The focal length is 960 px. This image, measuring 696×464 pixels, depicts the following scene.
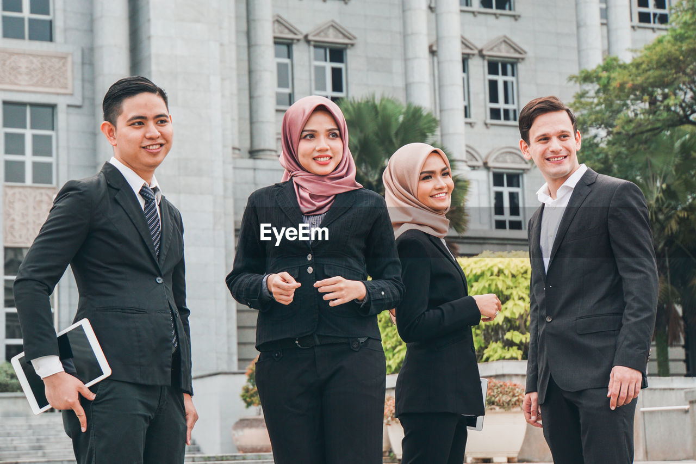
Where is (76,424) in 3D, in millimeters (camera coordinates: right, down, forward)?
(-1075, 762, 3812)

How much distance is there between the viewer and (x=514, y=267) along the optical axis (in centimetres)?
1377

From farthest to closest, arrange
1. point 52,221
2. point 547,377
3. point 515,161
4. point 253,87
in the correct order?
point 515,161
point 253,87
point 547,377
point 52,221

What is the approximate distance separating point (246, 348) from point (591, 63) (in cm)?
1603

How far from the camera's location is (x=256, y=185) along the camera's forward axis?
2691cm

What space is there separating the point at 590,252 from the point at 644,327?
45cm

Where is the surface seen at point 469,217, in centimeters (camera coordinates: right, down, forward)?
(393, -47, 3111)

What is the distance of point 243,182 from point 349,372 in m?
23.5

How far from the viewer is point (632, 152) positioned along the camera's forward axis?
74.6ft

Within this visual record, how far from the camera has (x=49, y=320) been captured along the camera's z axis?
386cm

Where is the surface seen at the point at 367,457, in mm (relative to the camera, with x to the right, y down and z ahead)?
(81, 920, 3936)

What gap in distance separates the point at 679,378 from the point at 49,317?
14.6 meters

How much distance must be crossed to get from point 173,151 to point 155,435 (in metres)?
18.9

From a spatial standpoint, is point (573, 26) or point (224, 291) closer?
point (224, 291)

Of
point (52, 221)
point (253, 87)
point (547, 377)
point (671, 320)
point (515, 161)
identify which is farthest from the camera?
point (515, 161)

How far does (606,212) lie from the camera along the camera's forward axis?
4.57 meters

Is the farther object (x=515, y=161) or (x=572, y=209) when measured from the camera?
(x=515, y=161)

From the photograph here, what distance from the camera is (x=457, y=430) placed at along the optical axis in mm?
4762

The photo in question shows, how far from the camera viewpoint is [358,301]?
13.2ft

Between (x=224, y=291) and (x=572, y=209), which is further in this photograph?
(x=224, y=291)

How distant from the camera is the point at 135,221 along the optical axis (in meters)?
4.10

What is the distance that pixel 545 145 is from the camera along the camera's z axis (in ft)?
15.8

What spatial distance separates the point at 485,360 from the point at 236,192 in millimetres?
14469
